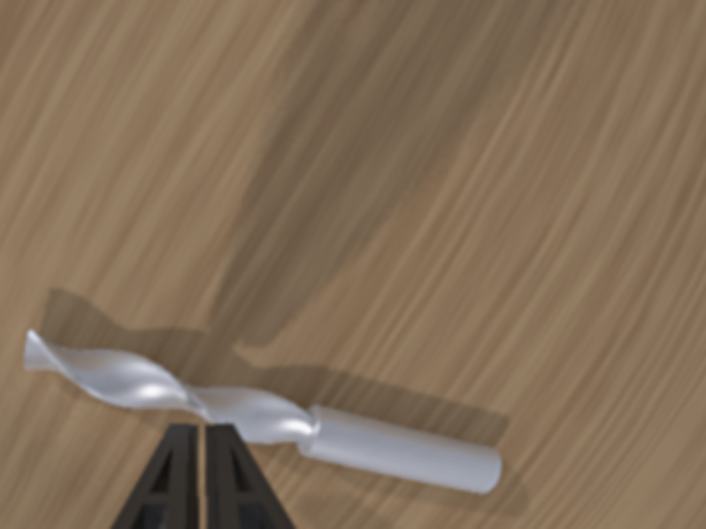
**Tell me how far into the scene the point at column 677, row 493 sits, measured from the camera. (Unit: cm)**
16.9 cm

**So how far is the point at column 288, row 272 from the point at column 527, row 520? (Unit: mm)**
104 mm

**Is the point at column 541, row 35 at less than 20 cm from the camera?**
yep

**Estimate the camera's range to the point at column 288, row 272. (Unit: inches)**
4.7 in

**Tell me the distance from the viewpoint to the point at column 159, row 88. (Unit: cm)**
10.6 cm

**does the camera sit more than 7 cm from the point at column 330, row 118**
yep

